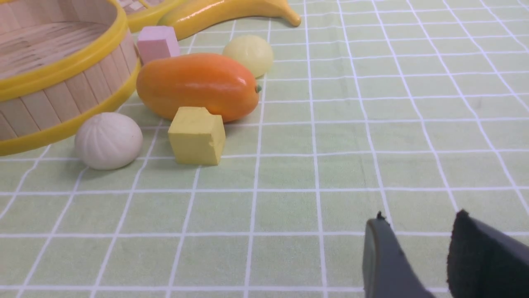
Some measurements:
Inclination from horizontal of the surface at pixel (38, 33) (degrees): 3
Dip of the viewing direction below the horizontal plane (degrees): 43
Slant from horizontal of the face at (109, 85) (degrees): 89
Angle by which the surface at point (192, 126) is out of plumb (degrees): 90
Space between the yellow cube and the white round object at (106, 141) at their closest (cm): 3
